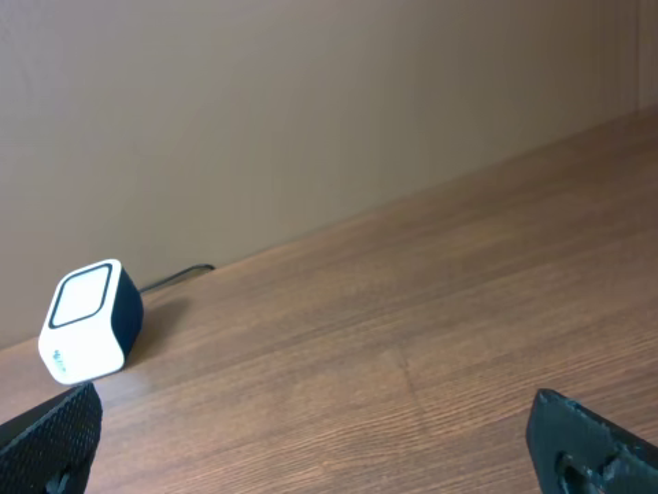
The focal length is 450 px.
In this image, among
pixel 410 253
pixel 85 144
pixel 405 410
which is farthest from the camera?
pixel 85 144

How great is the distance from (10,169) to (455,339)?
1.821ft

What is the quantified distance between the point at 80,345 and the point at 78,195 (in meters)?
0.207

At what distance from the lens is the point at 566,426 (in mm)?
82

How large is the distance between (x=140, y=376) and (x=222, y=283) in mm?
165

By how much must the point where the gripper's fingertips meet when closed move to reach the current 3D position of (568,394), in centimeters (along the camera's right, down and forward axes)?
(15.4, 5.8, 18.9)

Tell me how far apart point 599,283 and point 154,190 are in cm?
50.5

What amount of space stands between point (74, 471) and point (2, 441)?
2.3 centimetres

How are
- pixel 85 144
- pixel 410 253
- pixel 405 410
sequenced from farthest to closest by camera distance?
pixel 85 144
pixel 410 253
pixel 405 410

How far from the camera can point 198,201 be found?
1.934ft

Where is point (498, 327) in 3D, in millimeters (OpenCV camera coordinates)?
(133, 63, 355)

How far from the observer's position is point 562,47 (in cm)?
57.3

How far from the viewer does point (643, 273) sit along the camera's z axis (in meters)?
0.354

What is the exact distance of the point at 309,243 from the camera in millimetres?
605

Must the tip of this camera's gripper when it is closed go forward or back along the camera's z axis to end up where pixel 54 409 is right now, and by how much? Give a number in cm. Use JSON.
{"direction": "back", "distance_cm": 1.8}

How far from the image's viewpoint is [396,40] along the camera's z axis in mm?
539

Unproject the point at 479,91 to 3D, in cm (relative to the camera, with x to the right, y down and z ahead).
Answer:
(19.5, -20.2, 58.2)

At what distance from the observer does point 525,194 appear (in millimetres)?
529

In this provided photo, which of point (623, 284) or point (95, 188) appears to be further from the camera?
point (95, 188)

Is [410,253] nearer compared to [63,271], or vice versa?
[410,253]

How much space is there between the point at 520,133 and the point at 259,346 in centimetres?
45.3

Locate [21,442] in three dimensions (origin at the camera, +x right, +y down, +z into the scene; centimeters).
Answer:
(-4.9, 3.1, 6.8)

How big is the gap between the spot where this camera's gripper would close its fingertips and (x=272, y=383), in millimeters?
303

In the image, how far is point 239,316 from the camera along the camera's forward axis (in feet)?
1.628

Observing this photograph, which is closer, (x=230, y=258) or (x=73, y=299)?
(x=73, y=299)

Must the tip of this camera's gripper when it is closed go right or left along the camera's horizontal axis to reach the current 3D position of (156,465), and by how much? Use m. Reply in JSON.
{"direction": "left", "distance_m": 0.131}

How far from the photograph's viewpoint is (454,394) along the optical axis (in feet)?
1.025
